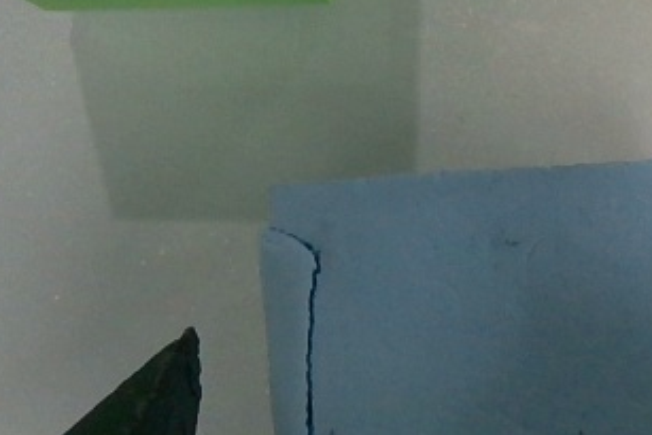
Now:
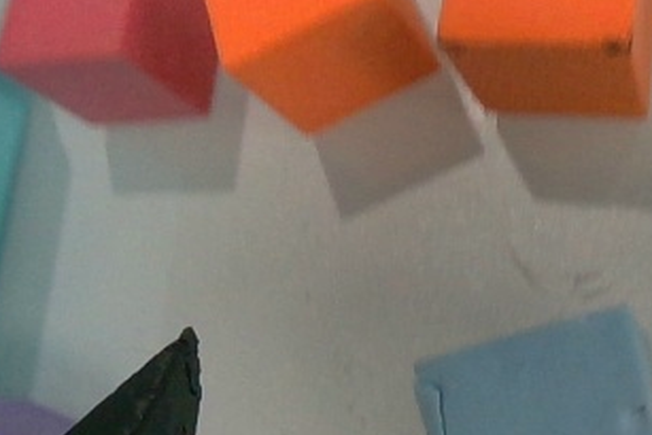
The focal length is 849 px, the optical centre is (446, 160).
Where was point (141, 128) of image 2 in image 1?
out of view
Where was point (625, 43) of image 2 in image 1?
out of view
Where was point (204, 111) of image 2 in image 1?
out of view
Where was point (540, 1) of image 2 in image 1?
out of view
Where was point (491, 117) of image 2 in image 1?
out of view
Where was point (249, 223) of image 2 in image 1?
out of view
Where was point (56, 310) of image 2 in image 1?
out of view
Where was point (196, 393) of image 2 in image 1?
on the gripper
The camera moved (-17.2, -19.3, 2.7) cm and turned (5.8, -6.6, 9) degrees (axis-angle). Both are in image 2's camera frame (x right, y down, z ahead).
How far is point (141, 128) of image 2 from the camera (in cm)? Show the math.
Same point in image 1: out of view, so can't triangulate
Depth by eye ~ 36.7 cm
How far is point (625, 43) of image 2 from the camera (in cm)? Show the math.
Same point in image 1: out of view, so can't triangulate
Depth by eye ~ 24.5 cm
